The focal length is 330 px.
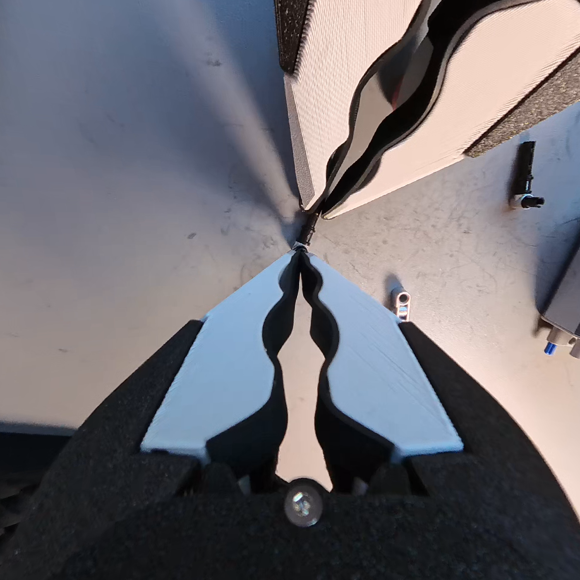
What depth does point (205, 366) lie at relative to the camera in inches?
3.24

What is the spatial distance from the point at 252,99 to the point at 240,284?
0.276ft

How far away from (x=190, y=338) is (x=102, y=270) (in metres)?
0.099

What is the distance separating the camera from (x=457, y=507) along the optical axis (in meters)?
0.054

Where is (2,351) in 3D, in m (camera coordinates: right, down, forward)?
(-0.146, 0.031, 0.175)

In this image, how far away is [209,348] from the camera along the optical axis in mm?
88

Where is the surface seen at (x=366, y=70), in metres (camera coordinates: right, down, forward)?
(0.021, -0.060, 0.091)

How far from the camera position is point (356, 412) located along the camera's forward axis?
70 mm

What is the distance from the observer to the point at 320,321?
0.103 metres

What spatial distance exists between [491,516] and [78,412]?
20.7cm

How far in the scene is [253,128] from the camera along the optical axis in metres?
0.147

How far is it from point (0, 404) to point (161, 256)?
124mm

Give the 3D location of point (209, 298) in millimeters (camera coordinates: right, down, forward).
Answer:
(-41, 4, 173)

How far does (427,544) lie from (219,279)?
14.2 cm

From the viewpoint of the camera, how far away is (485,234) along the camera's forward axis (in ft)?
0.563

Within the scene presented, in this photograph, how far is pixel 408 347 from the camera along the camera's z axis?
3.41 inches

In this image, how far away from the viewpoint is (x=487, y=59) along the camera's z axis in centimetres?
8.2
